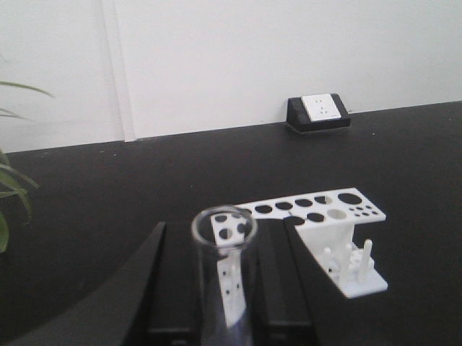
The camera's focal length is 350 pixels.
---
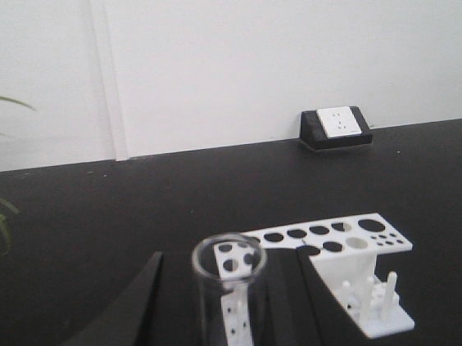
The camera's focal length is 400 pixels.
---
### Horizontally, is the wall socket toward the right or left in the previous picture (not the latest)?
right

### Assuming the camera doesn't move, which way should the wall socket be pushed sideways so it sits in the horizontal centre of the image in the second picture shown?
left

